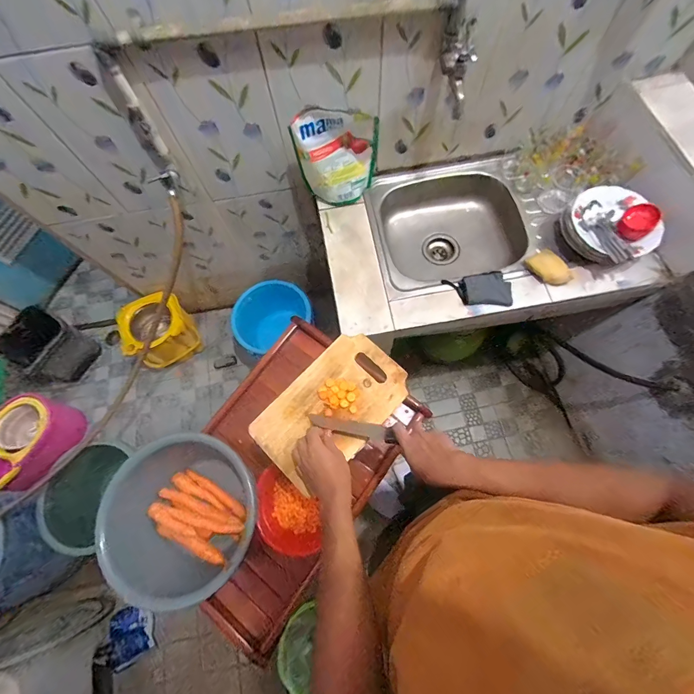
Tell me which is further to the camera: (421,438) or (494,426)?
(494,426)

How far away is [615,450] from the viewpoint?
120.7cm

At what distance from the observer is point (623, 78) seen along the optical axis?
2.655 feet

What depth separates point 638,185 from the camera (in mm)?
846

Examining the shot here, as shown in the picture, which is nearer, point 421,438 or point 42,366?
point 421,438

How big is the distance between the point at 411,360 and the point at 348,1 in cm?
113.2

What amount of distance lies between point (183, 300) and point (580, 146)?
4.674 feet

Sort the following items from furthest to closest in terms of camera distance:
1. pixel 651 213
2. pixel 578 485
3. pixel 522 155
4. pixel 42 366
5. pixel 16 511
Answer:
1. pixel 42 366
2. pixel 16 511
3. pixel 522 155
4. pixel 651 213
5. pixel 578 485

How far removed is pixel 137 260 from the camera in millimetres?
1190

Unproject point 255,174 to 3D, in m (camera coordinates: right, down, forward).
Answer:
(-0.249, -0.469, 0.905)

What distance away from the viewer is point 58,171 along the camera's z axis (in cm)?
83.4

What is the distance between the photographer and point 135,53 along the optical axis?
0.61 meters

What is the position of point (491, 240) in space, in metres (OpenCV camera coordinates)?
(0.427, -0.317, 0.986)

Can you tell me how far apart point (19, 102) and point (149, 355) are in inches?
36.83

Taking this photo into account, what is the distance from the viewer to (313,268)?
1301 mm

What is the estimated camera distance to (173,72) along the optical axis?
65.7cm

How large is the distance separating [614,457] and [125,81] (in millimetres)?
1783

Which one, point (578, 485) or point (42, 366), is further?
point (42, 366)

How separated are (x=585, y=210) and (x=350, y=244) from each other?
23.41 inches

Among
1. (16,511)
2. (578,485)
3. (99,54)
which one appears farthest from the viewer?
(16,511)

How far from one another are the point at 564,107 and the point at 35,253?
211.2 centimetres

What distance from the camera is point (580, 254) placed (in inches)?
33.58

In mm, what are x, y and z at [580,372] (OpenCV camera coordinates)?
(865, 94, 1232)
